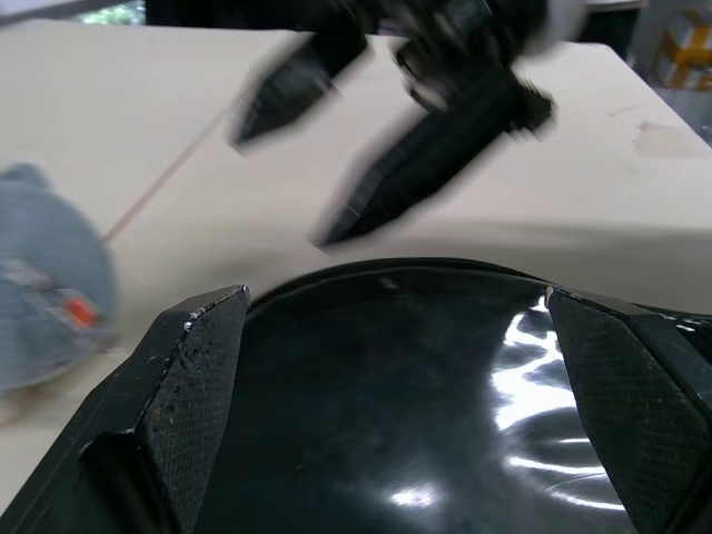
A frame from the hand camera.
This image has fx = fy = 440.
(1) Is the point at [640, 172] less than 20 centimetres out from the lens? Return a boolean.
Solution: false
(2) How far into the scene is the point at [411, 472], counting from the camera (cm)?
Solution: It's 13.2 centimetres away.
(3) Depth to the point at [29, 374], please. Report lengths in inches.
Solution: The camera is 5.6 inches from the point at [29, 374].
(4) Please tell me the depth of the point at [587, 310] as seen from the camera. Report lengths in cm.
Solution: 8.6 centimetres, roughly.
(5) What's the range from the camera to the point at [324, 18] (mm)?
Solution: Estimated at 168 millimetres.
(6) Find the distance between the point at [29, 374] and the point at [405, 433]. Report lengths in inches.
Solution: About 4.9 inches, straight-line.
